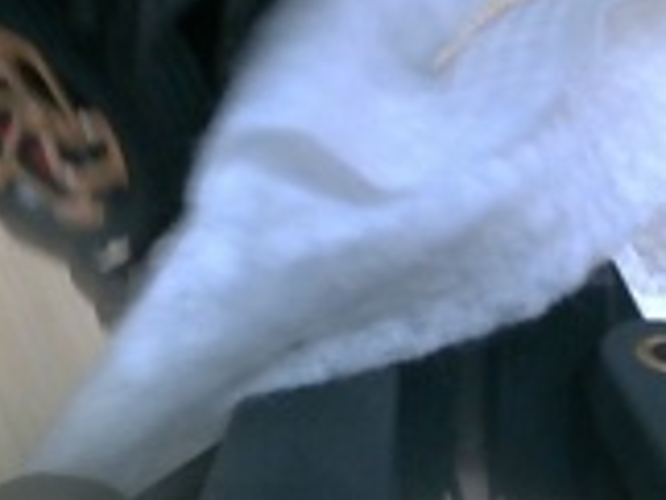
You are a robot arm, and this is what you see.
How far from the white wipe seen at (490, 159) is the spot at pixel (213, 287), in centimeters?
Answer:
roughly 2.6 centimeters
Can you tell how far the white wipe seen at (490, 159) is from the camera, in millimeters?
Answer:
roughly 77 millimeters
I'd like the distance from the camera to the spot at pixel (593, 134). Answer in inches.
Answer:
roughly 3.2 inches
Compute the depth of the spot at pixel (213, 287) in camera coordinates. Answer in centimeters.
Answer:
roughly 6.9 centimeters
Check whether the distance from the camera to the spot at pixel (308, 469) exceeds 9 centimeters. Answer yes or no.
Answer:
no
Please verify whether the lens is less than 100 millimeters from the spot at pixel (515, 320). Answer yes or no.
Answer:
yes
